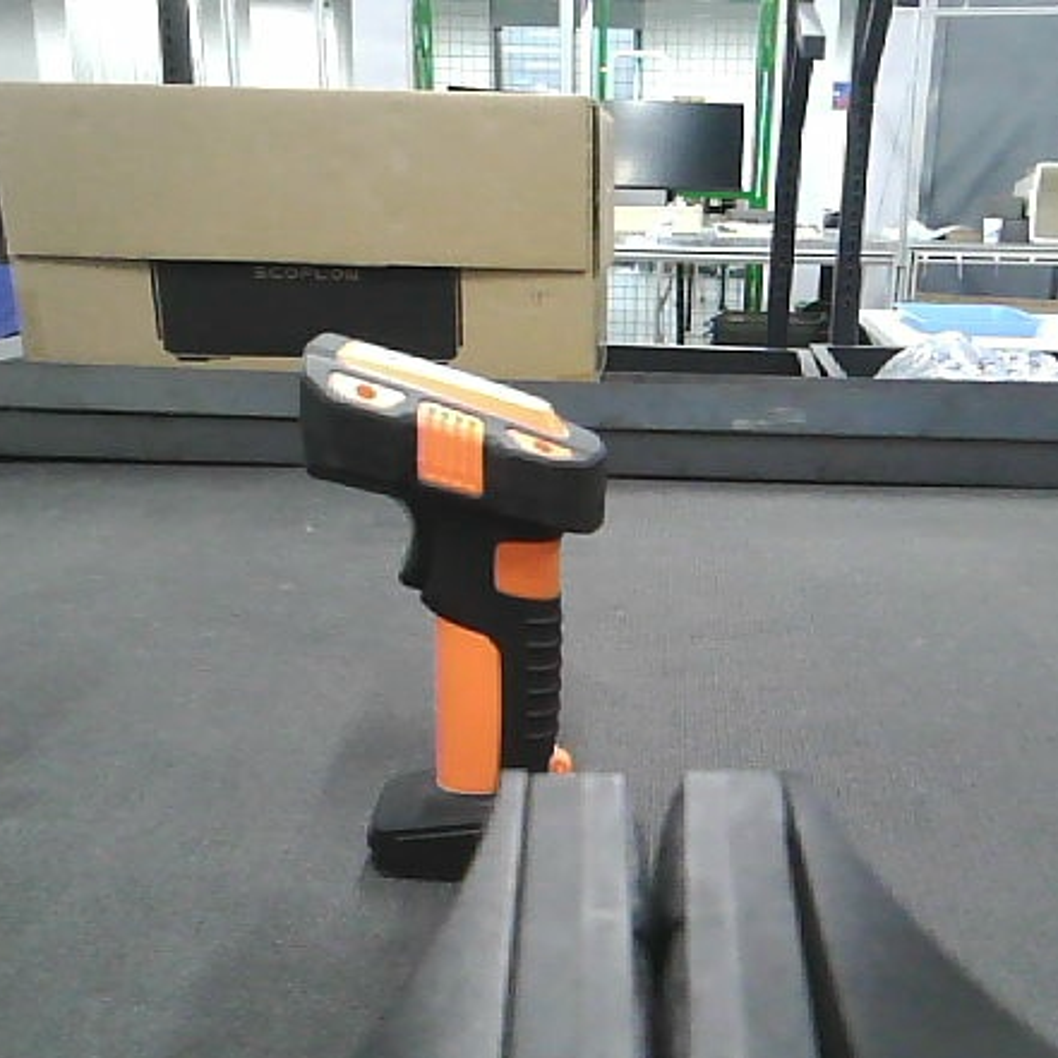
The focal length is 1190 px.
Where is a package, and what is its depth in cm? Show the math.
Position in the image: (185, 226)
Edges: (0, 223), (609, 238)
Apparent span = √((609 − 0)² + (238 − 223)²) = 609 px
Actual span ≈ 50.0 cm
Distance from the camera = focal length × actual span / apparent span = 1190 × 50.0 / 609 = 97.7 cm
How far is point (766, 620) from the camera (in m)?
0.68
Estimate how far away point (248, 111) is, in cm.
95.9
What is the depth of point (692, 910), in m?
0.09
